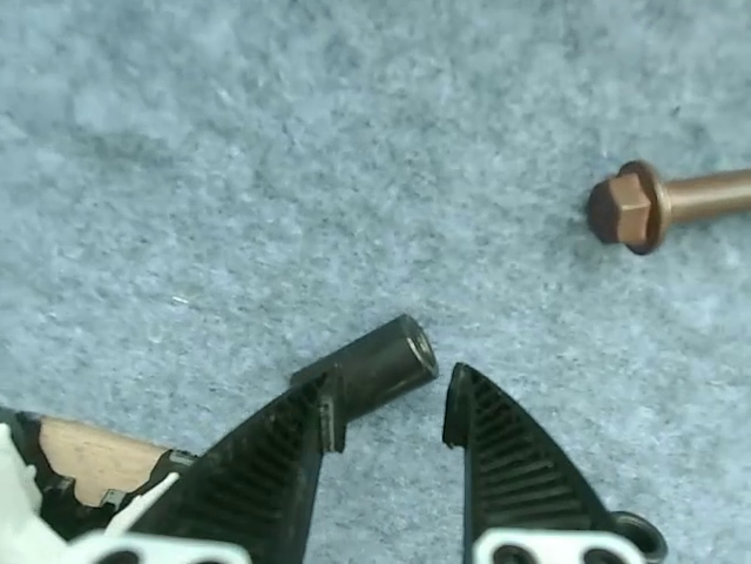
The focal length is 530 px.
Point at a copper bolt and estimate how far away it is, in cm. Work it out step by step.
Position in the image: (631, 208)
Edge pixels: (588, 203), (720, 214)
Size in pixels = √((720 − 588)² + (214 − 203)²) = 132 px
Actual size ≈ 2.7 cm
Depth = focal length × actual size / size in pixels = 530 × 2.7 / 132 = 10.8 cm
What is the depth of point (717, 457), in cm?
15.0
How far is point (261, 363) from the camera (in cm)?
13.9
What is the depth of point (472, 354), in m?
0.138
